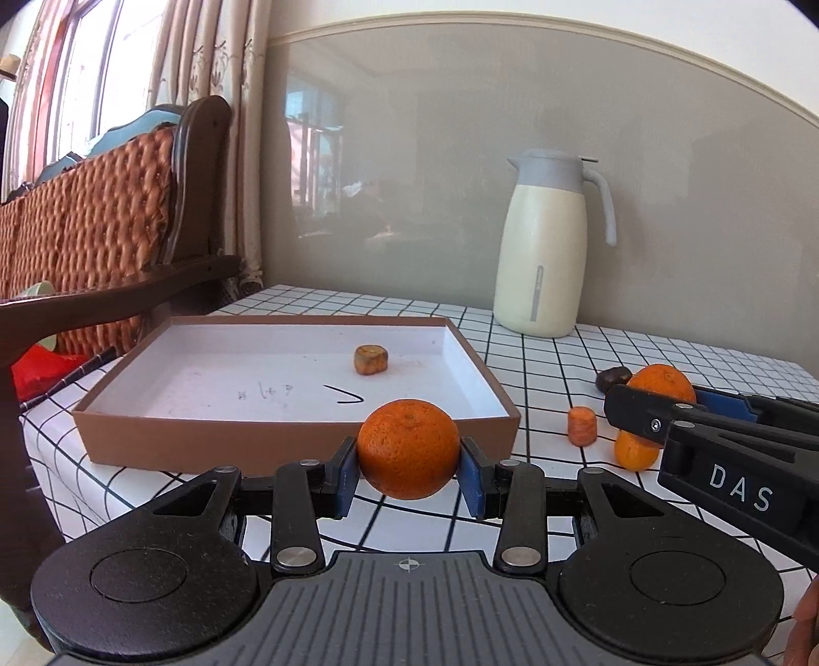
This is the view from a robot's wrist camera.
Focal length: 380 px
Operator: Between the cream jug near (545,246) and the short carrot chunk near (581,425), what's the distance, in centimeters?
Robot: Roughly 28.3cm
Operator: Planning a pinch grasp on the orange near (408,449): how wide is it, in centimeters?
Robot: Roughly 3.6cm
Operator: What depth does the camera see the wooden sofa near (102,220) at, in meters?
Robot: Roughly 0.577m
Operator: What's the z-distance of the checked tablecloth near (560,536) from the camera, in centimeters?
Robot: Roughly 19.6cm
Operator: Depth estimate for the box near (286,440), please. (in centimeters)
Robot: Roughly 22.4cm
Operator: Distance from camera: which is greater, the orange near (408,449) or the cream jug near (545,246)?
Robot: The cream jug
